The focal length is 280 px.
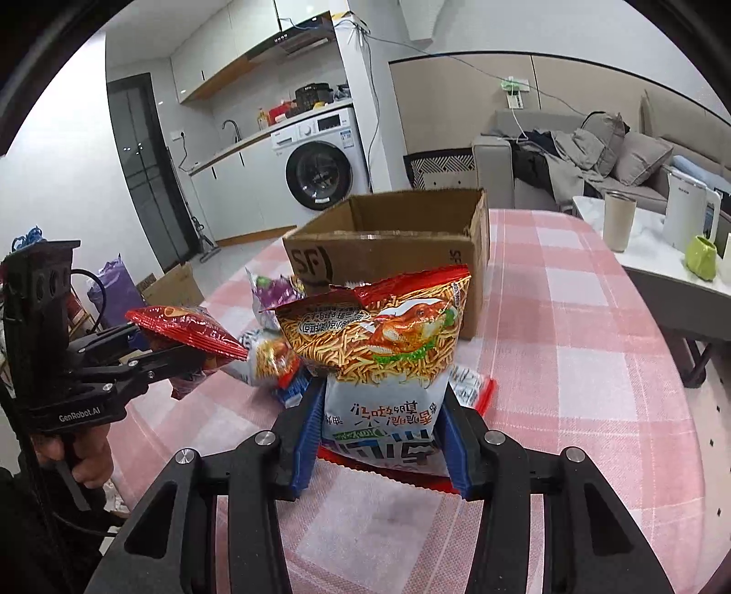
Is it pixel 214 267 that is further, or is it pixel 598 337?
pixel 214 267

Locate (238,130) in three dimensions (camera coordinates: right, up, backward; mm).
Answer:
(-1423, 1908, -2137)

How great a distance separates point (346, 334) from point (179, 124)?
3226mm

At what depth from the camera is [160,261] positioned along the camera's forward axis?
81.12 inches

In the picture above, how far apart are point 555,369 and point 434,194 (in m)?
0.250

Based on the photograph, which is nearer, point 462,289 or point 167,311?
point 462,289

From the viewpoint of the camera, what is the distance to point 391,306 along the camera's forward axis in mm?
91

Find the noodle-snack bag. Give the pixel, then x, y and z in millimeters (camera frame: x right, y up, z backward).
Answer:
(389, 347), at (3, -9, -82)

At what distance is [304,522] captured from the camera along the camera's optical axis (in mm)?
145

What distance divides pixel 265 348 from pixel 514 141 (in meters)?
1.624

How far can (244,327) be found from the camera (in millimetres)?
361

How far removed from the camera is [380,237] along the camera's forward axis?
0.229 metres

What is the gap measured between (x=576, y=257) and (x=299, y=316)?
405 mm

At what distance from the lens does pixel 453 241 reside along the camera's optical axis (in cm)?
19.9

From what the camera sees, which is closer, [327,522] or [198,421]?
[327,522]

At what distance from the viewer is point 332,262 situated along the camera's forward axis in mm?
271

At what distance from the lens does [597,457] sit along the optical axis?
0.133 meters

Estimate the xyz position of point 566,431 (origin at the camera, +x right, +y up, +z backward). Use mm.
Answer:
(137, -83, -158)
